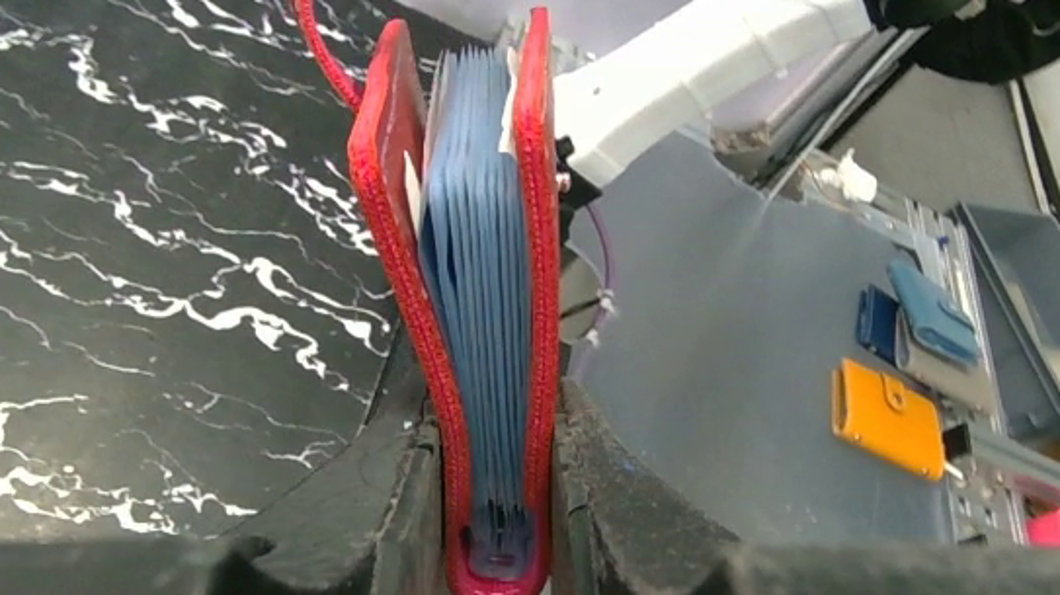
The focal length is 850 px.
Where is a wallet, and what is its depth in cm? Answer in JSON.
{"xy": [885, 418], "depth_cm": 72.9}
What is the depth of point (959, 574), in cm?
3.2
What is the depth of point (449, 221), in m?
0.11
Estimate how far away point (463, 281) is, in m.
0.11
